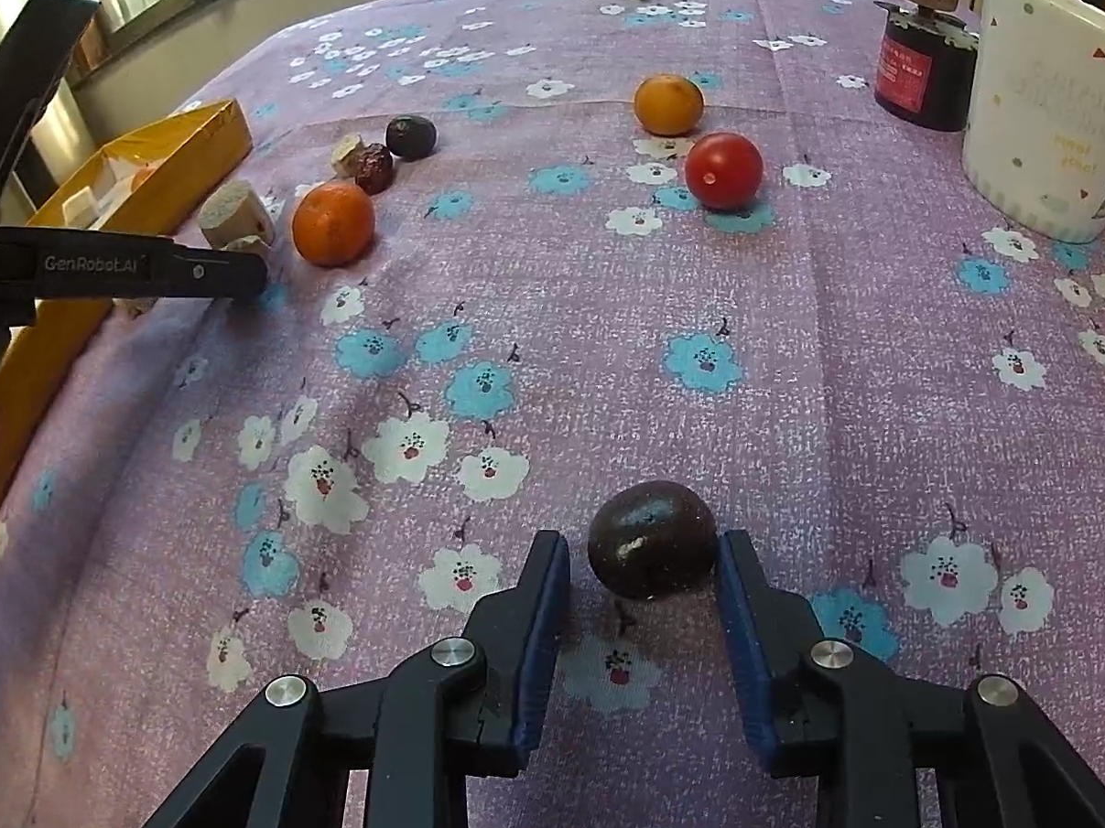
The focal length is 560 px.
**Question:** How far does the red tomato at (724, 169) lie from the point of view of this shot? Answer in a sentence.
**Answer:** Measured from the camera, the red tomato at (724, 169) is 186 millimeters away.

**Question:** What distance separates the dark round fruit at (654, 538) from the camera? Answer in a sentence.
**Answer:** The dark round fruit at (654, 538) lies at roughly 111 millimeters from the camera.

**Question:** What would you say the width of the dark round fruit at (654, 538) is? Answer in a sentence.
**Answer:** To fit around the dark round fruit at (654, 538), the fingers should spread 28 millimeters.

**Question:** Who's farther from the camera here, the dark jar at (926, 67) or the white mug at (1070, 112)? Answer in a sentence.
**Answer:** Comparing the white mug at (1070, 112) and the dark jar at (926, 67), the more distant object is the dark jar.

